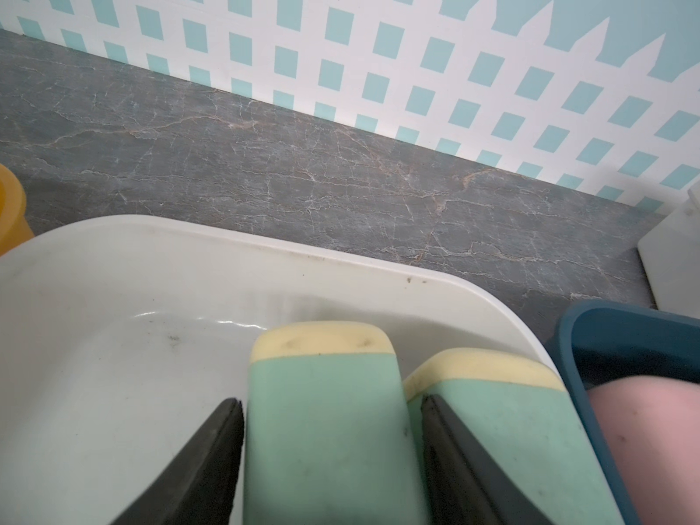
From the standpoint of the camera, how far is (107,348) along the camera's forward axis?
0.503 ft

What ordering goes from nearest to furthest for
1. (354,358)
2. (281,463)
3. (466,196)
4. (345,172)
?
(281,463) → (354,358) → (345,172) → (466,196)

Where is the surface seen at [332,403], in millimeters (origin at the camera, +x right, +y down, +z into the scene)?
(-6, 40, 91)

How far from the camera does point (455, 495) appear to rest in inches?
3.10

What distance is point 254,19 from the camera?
337mm

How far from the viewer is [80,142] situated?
24.6cm

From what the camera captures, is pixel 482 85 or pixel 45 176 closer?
pixel 45 176

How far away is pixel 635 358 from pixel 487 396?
0.559ft

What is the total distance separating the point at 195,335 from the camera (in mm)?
170

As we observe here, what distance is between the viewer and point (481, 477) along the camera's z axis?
6.7cm

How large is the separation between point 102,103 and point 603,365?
49.2 centimetres

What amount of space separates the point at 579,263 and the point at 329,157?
275mm

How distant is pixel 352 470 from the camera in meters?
0.082

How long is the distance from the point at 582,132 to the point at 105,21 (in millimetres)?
630

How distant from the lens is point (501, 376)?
111 mm

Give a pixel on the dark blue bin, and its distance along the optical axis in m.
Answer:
(625, 327), 0.186 m

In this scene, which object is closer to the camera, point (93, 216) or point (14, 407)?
point (14, 407)

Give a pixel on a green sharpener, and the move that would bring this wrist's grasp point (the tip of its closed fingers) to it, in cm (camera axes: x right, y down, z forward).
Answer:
(323,450), offset (-0.2, 0.1, -1.3)

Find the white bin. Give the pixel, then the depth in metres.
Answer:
(144, 255), 0.144 metres

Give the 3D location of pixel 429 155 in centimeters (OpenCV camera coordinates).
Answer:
(9.9, -12.8, 37.7)
